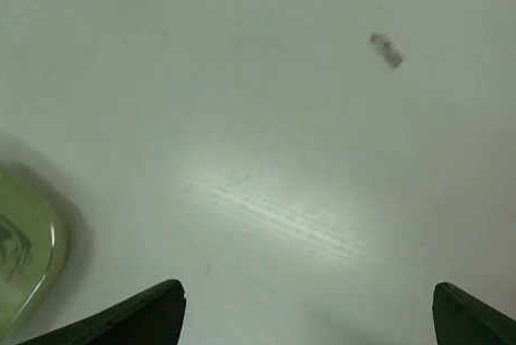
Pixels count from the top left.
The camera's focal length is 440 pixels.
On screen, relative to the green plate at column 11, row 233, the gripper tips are lower.
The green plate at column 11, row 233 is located 32 centimeters from the end effector's fingertips.
